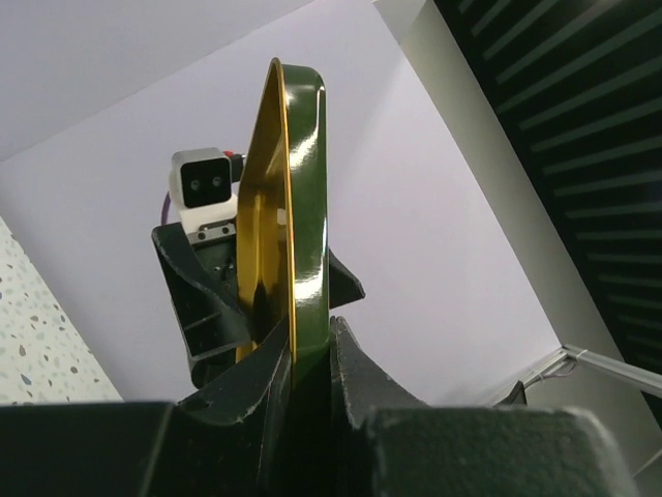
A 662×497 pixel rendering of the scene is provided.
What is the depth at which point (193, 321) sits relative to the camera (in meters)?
0.274

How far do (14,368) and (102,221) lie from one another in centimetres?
34.5

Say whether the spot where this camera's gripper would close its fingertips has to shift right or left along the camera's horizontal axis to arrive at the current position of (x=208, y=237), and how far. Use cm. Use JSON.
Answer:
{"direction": "left", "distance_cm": 9.3}

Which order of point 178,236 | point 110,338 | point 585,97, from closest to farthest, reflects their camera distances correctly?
point 178,236 → point 110,338 → point 585,97

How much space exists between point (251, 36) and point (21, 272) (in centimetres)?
66.4

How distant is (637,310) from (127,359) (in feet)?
10.350

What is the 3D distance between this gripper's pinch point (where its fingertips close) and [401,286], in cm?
80.2

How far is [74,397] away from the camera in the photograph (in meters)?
0.691

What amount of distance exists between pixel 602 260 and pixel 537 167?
0.793 meters

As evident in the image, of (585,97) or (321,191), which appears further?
(585,97)

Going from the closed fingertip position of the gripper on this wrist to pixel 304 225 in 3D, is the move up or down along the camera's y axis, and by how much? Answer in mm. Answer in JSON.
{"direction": "up", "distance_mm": 32}

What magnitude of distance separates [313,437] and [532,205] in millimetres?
3133

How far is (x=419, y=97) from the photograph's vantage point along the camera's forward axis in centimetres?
92.8

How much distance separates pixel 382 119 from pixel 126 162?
56.6cm

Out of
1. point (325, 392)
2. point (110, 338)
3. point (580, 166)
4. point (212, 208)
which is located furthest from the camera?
point (580, 166)

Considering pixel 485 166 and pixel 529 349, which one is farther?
pixel 485 166

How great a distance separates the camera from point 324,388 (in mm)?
103

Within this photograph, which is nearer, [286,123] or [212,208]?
[286,123]

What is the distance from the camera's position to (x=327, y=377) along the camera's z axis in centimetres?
10.4

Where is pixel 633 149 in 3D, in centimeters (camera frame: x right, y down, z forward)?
(163.8, -56.5, 220.6)

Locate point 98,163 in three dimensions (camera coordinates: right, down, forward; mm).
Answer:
(-506, -188, 847)

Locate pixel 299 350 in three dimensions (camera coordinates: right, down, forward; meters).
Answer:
(-0.010, 0.025, 0.104)

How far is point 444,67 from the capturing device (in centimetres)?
272.7

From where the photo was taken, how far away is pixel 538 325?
99.1cm

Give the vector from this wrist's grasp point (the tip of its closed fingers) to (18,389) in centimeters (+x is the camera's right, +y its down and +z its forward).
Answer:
(-46.0, 17.7, 43.6)

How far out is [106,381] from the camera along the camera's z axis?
0.810 m

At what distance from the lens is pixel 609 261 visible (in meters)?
2.743
